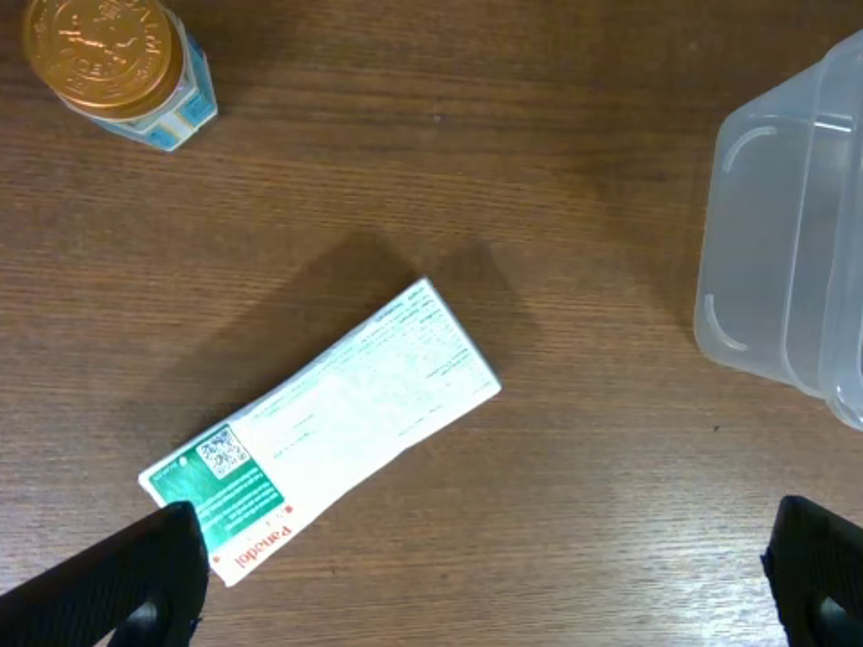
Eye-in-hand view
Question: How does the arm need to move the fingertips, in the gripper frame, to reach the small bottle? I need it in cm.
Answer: That's 10.7 cm to the left, 7.0 cm up and 11.0 cm forward.

